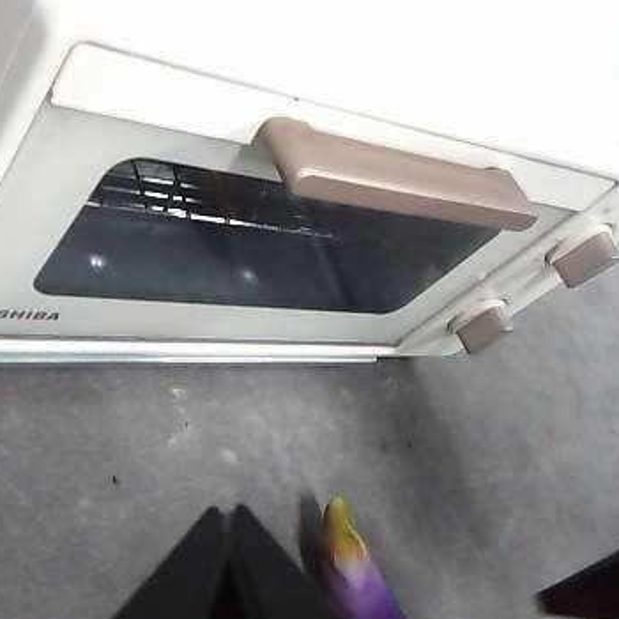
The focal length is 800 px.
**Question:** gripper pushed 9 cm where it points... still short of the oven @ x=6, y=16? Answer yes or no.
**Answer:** Yes

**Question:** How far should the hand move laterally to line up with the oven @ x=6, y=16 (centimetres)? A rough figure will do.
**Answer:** Left: 7 cm

